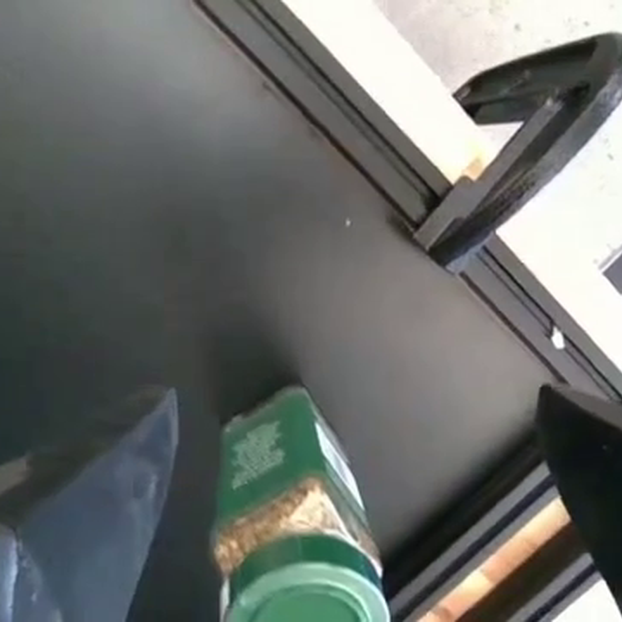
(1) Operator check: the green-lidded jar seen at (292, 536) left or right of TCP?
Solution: Left
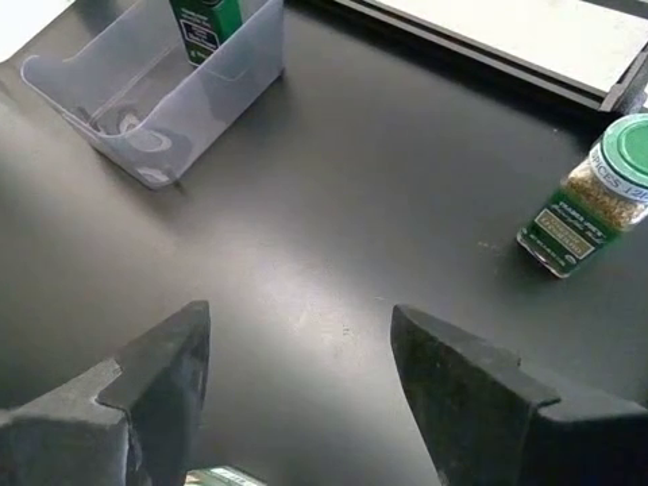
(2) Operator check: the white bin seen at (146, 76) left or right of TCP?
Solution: Left
